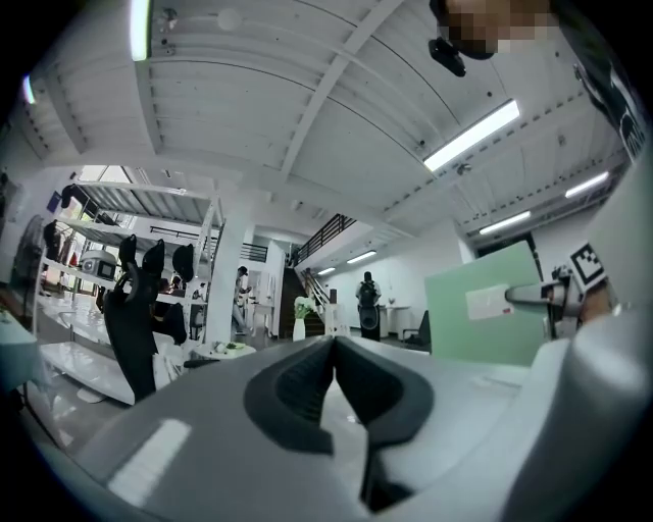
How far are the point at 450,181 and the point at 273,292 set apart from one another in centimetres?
405.8

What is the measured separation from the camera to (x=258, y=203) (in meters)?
6.817

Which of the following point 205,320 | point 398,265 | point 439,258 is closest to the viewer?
point 205,320

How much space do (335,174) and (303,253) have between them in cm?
472.4

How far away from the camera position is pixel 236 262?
4.803 ft

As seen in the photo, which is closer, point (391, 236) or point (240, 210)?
point (240, 210)

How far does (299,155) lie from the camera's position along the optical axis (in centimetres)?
174.0

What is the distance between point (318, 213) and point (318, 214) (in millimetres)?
90

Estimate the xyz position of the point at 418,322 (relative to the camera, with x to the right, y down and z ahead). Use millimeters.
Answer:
(1942, 1384, 2962)

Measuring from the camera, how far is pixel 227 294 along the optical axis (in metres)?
1.349

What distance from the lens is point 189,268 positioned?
2.728 feet

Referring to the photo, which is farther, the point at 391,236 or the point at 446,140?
the point at 391,236

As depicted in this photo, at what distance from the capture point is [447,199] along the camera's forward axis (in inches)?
90.24

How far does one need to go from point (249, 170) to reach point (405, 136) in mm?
1978

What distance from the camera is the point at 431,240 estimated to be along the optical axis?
10.062 ft

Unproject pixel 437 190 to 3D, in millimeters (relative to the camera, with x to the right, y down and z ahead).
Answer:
(1595, -1038, 1909)

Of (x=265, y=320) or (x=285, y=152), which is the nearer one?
(x=285, y=152)

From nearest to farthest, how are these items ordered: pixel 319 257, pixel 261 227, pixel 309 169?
pixel 309 169 < pixel 319 257 < pixel 261 227

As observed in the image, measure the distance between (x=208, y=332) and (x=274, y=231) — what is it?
23.205 feet

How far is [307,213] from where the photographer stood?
7667 mm

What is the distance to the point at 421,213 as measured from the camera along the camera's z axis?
280.0 centimetres

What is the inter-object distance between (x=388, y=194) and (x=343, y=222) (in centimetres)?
199.6

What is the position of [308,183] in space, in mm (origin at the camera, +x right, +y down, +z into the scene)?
(-321, -1155, 2161)
